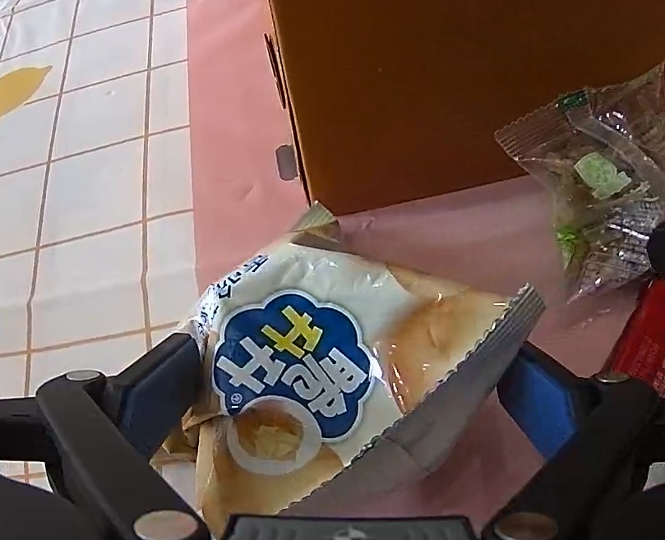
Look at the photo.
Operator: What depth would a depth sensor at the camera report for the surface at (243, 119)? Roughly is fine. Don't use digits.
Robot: ten inches
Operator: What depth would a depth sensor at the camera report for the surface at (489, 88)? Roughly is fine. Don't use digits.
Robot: seven inches
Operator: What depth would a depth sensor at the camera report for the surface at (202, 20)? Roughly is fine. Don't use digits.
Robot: twelve inches
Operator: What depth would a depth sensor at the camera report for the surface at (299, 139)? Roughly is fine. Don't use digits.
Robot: seven inches
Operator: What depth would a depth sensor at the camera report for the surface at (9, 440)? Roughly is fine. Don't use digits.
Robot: four inches
